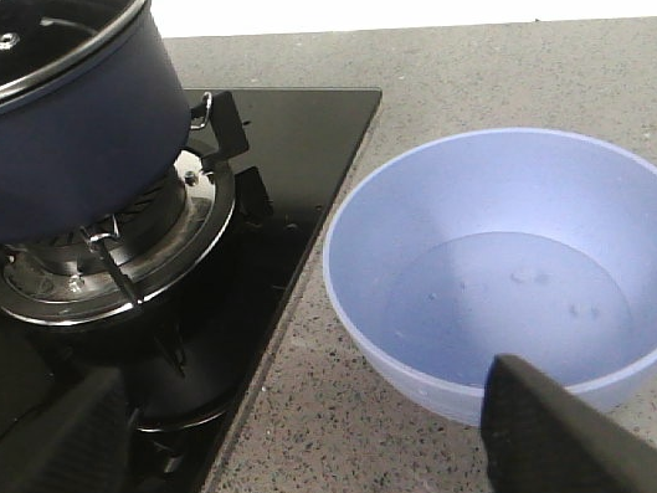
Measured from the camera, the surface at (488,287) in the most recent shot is 313 mm away.
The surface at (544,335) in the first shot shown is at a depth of 287 mm.
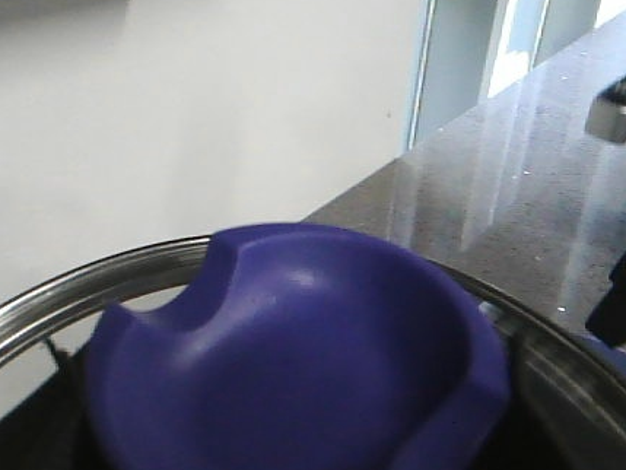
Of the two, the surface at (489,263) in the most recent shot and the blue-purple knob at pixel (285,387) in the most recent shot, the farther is the surface at (489,263) in the most recent shot.
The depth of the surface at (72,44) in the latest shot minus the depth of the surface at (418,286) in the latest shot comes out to 299 mm.
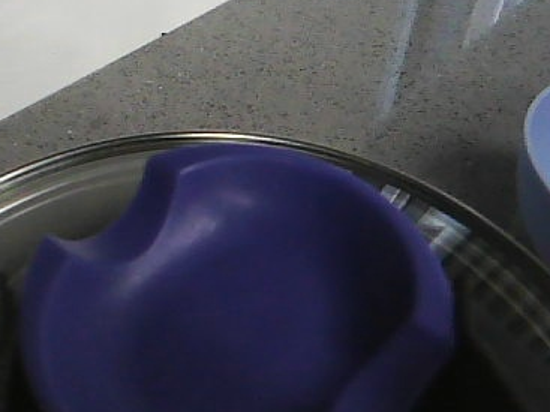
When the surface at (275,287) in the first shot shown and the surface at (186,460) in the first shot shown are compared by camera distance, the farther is the surface at (275,287) in the first shot shown.
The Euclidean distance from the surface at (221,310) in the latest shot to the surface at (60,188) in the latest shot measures 89 mm.
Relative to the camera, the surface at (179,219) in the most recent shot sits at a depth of 125 mm.
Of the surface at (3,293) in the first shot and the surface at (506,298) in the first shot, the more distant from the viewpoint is the surface at (3,293) in the first shot.
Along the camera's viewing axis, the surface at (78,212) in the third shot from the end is 312 mm out.
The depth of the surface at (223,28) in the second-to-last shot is 513 mm.
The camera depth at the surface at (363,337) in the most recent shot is 114 mm.
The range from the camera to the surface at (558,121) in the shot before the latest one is 949 mm.
